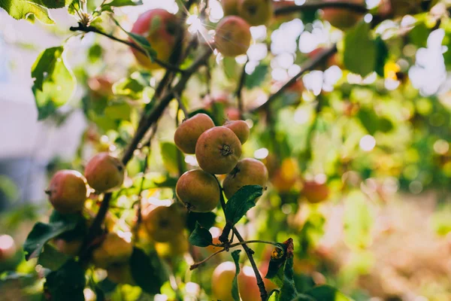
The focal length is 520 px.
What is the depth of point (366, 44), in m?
0.624
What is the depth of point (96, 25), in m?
0.473
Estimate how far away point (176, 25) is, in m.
0.597
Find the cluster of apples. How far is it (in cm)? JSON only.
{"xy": [215, 162], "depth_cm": 41.6}
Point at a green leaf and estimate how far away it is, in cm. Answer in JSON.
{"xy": [51, 81], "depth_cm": 52.1}
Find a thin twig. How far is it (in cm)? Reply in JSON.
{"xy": [123, 41], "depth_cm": 46.5}
